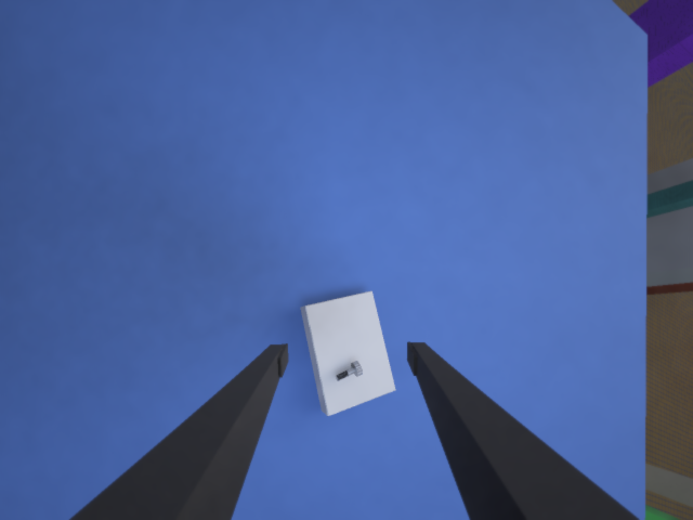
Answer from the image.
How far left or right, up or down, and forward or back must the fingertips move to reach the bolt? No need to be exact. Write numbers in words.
right three millimetres, then down fifty-nine millimetres, then forward eighty-eight millimetres

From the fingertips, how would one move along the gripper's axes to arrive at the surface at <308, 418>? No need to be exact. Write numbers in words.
left thirty-three millimetres, then down one hundred two millimetres, then forward ninety millimetres

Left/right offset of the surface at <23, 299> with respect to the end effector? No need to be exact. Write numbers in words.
left two hundred twenty-one millimetres

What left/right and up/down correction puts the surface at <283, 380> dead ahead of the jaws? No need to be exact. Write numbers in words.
left fifty-four millimetres, then down seventy millimetres

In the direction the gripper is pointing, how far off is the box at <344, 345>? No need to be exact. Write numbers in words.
one hundred two millimetres

